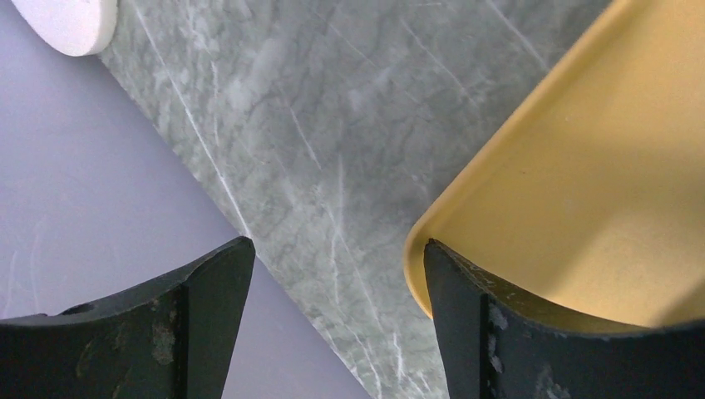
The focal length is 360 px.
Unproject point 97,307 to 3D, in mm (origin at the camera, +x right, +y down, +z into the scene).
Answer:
(-55, 23, 76)

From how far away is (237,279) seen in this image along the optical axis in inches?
5.08

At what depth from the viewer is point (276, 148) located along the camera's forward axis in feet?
0.587

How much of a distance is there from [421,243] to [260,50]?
0.109 m

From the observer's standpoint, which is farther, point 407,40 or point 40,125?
point 40,125

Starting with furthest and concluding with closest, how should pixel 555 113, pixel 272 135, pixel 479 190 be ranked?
pixel 272 135
pixel 479 190
pixel 555 113

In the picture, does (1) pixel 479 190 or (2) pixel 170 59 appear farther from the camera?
(2) pixel 170 59

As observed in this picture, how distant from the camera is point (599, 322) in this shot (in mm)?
65

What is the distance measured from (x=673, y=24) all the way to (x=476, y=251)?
88mm

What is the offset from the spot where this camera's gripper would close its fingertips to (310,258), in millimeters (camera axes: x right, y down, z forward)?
(-17, 15, 55)

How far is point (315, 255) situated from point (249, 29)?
0.117 metres

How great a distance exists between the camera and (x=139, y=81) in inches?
8.52

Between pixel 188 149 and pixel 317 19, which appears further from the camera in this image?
pixel 188 149

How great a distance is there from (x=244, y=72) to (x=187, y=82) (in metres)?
0.046

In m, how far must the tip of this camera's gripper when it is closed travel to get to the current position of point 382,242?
0.029

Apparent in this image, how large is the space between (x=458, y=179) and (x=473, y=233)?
0.073 ft

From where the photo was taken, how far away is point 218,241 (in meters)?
0.240

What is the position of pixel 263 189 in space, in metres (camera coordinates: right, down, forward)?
(-0.049, -0.007, 0.199)

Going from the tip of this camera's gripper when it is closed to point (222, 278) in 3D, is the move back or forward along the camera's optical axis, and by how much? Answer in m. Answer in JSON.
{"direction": "back", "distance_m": 0.035}

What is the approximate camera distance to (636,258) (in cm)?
11.2

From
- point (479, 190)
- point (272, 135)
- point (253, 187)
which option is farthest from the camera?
point (253, 187)

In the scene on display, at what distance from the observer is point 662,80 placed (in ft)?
0.301

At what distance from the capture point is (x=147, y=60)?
202 mm

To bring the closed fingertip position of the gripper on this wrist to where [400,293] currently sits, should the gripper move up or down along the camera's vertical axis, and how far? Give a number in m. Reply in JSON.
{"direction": "down", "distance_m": 0.028}

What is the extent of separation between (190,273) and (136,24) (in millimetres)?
167

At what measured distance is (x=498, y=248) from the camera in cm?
13.5

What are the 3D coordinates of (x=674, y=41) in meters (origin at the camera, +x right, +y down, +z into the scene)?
(0.080, -0.040, 0.088)
